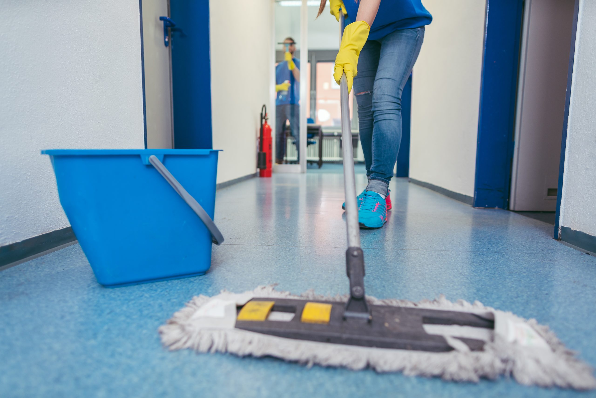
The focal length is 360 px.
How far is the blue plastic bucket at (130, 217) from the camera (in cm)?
65.1
